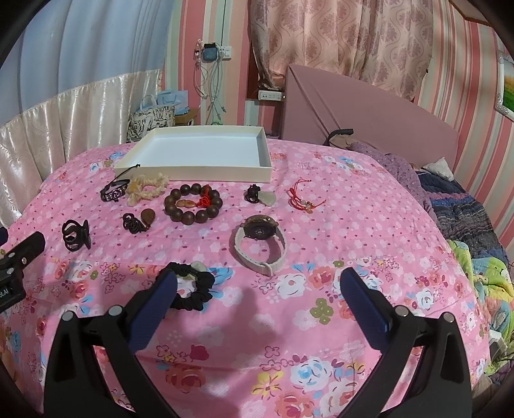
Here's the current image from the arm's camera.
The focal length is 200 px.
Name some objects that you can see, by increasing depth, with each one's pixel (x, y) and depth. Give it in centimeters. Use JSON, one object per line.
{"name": "black scrunchie", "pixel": [205, 280], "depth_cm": 19.6}
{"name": "white strap watch", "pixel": [259, 227], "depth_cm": 25.5}
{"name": "cream scrunchie", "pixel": [135, 192], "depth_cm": 29.2}
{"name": "red string bracelet", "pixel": [204, 201], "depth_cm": 30.7}
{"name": "brown wooden bead bracelet", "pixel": [210, 200], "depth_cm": 30.8}
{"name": "red string bracelet", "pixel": [294, 201], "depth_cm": 33.3}
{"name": "white rectangular tray", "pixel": [214, 153], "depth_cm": 45.4}
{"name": "black white patterned bag", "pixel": [147, 118], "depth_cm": 73.7}

